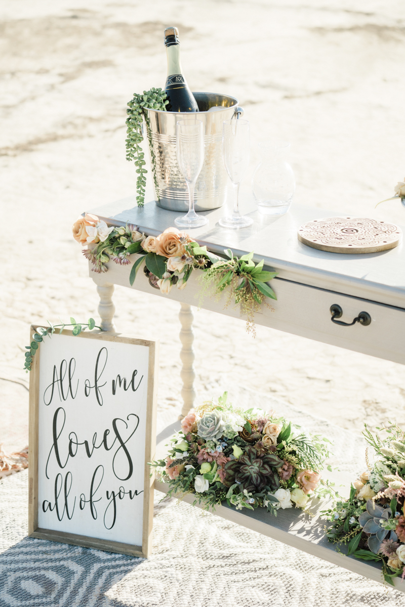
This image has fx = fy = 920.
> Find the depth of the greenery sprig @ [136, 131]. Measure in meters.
Looks like 1.89 m.
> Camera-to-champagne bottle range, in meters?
1.91 m or so.
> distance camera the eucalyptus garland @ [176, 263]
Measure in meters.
Estimated at 1.75 m.
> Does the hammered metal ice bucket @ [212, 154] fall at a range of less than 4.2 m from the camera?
Yes.
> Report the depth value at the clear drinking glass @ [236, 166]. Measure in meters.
1.79 m or so.
